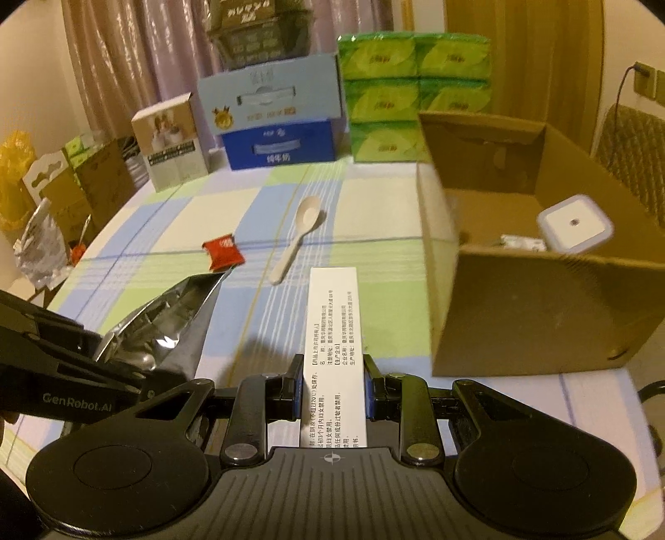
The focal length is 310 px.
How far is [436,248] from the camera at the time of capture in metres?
0.240

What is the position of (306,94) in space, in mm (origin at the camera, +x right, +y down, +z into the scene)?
(-45, -349, 485)

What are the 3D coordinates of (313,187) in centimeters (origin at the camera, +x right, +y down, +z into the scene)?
(-3.1, -16.8, 50.6)

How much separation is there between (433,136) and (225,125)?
0.399m

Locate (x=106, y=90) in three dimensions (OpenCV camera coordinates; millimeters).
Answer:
(-1344, -1178, 1209)

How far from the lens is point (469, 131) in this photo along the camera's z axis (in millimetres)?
381

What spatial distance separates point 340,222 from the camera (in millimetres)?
426

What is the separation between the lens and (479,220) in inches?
15.56

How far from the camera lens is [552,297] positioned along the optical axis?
0.159 metres

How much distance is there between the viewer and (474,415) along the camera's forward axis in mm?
67

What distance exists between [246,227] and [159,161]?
326mm

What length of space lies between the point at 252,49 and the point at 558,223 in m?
0.554

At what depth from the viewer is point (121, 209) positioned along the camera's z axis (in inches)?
22.70

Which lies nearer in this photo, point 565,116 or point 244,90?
point 244,90

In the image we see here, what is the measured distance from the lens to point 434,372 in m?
0.239

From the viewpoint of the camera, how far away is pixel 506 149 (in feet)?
1.262

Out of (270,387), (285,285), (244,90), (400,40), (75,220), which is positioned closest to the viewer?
(270,387)

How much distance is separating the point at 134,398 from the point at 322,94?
0.547 metres

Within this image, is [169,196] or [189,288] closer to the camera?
[189,288]

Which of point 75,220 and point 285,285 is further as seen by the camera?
point 75,220

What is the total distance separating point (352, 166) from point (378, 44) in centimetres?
24.0

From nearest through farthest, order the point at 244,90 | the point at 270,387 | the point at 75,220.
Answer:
the point at 270,387 → the point at 244,90 → the point at 75,220

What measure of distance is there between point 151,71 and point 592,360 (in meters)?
1.943
